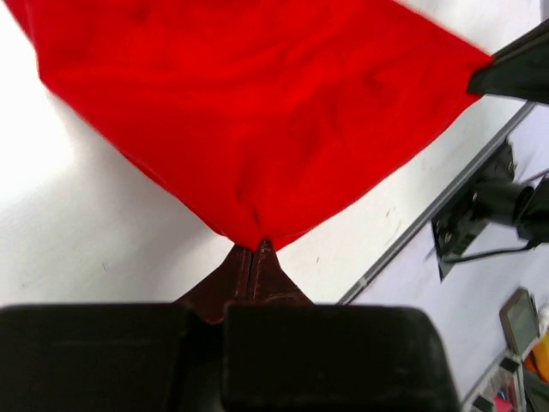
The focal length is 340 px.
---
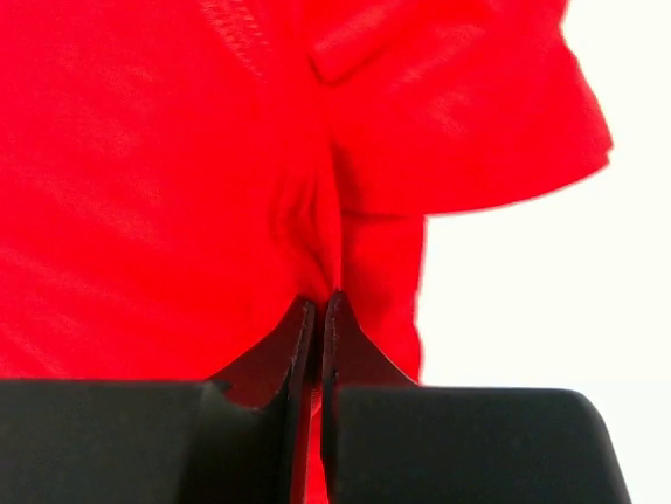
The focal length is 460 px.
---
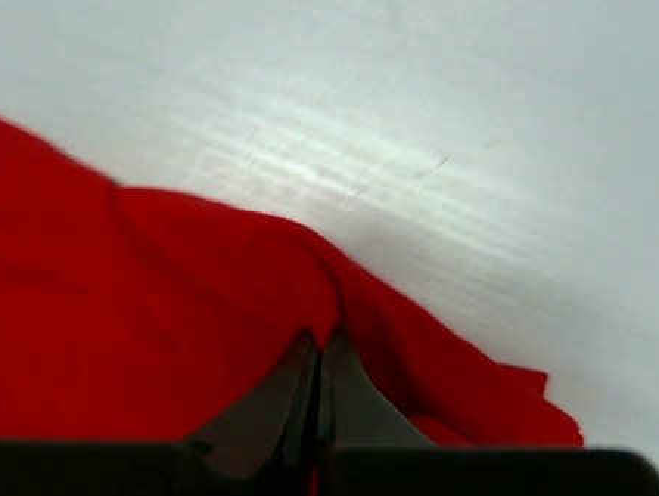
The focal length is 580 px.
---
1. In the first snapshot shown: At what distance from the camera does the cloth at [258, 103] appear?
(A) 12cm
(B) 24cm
B
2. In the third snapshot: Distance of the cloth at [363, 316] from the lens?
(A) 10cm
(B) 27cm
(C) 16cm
C
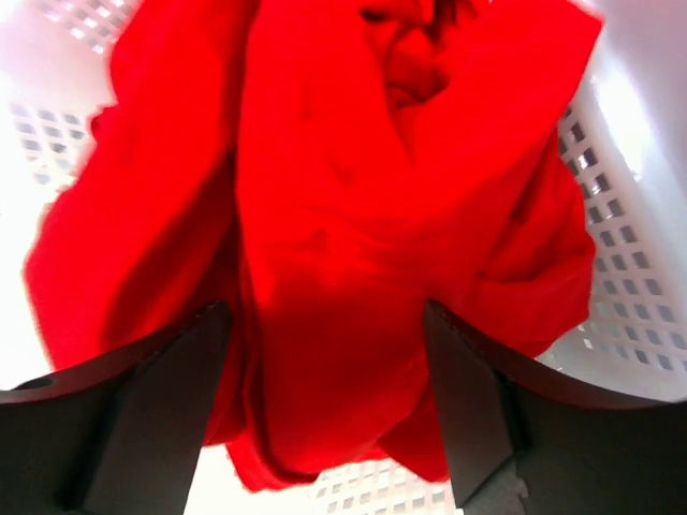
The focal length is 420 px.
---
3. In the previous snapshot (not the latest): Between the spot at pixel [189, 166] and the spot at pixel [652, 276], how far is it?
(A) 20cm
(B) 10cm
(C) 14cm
C
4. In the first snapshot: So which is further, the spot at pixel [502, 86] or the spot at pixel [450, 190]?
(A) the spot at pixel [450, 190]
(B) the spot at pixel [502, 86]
A
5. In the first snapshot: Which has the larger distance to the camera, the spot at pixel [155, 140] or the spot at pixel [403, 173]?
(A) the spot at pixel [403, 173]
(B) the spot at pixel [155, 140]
A
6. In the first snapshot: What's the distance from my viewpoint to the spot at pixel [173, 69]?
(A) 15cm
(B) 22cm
B
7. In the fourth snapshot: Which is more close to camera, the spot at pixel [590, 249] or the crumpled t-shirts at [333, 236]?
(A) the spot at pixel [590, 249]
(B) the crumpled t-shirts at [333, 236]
B
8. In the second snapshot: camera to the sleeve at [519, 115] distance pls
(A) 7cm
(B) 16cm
B
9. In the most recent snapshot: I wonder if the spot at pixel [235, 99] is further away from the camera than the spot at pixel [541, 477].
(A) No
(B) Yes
B
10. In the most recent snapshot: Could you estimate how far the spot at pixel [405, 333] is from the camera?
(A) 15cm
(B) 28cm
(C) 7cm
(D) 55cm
A
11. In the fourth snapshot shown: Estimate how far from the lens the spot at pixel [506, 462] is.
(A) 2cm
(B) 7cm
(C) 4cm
B
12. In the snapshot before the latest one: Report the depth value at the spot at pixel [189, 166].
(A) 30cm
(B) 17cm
B
